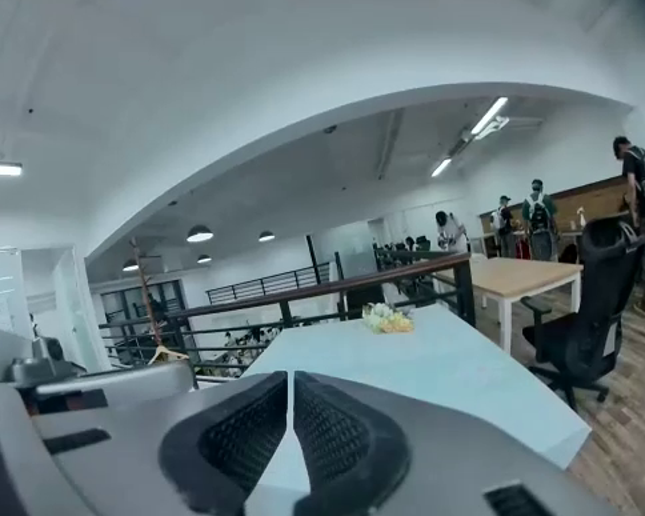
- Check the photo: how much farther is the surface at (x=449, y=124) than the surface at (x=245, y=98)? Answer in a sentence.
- That's about 2.38 m.
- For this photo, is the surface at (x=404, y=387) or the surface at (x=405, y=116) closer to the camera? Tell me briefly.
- Should be the surface at (x=404, y=387).
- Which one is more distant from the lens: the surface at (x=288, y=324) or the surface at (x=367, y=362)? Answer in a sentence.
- The surface at (x=288, y=324) is further away.
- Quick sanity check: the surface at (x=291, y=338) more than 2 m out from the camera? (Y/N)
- N
